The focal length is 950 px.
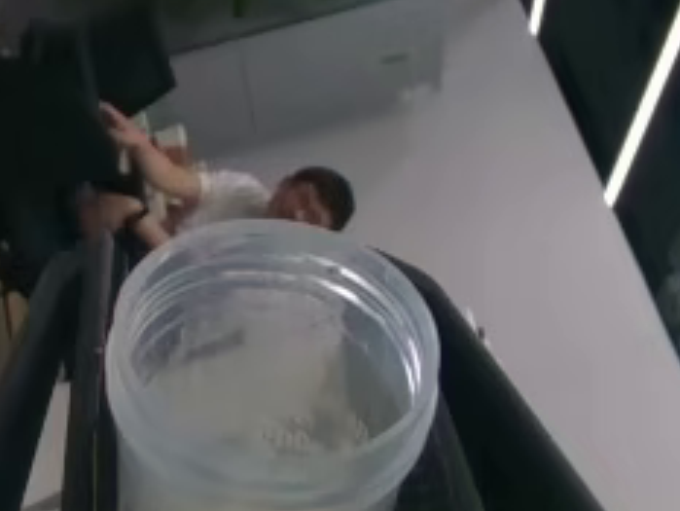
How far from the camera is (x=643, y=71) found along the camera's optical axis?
5943mm

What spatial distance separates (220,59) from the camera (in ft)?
11.00

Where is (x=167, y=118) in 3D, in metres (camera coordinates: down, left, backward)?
(-0.512, 0.650, -3.533)

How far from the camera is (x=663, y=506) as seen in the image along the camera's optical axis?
310.8 centimetres

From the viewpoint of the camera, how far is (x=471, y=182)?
372.0 cm

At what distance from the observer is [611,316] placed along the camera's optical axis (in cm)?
343.7

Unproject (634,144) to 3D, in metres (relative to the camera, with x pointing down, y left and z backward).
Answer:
(-0.638, -1.686, -6.043)

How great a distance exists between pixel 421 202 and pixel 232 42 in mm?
938

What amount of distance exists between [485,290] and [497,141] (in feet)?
2.11

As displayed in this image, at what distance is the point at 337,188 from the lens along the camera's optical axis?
237.6cm

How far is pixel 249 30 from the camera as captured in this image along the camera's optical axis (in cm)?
329.7

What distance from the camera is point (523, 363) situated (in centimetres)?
335.9

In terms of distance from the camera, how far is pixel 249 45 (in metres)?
3.33

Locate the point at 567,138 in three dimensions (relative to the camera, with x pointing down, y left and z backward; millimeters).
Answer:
(-430, -827, -3816)
